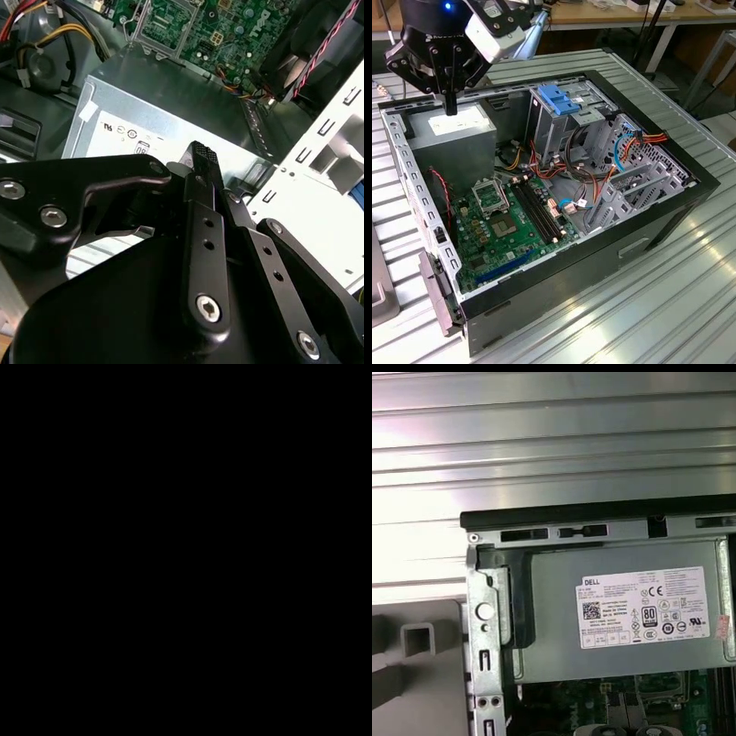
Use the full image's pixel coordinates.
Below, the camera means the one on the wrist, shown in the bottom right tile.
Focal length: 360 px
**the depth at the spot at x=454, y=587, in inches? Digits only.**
15.2

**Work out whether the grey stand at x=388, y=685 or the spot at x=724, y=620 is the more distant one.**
grey stand at x=388, y=685

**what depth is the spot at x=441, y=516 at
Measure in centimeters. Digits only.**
39.4

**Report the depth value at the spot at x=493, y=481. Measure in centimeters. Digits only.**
39.1

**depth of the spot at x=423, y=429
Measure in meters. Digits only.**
0.403

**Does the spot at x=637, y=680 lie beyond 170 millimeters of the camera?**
yes

